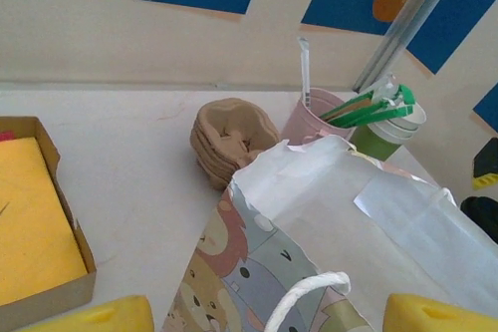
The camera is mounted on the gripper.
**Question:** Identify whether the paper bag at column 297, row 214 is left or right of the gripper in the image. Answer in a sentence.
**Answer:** The side of the gripper that the paper bag at column 297, row 214 is on is the right.

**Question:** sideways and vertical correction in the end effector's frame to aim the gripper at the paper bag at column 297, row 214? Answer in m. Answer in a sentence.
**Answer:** The sideways and vertical offset from the gripper's axis to the paper bag at column 297, row 214 is 0.02 m right and 0.08 m down.

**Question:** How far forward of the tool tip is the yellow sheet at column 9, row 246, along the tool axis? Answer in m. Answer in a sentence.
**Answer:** Along the tool axis, the yellow sheet at column 9, row 246 sits beyond the tool tip by 0.22 m.

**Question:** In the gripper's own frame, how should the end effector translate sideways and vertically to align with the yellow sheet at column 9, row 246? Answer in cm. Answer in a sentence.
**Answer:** The in-plane displacement from the gripper axis to the yellow sheet at column 9, row 246 amounts to 24 cm left and 15 cm down.

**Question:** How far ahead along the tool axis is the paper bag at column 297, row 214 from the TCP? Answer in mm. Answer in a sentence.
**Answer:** Counting only the direction the gripper points, the paper bag at column 297, row 214 is ahead of the jaw tips by 164 mm.

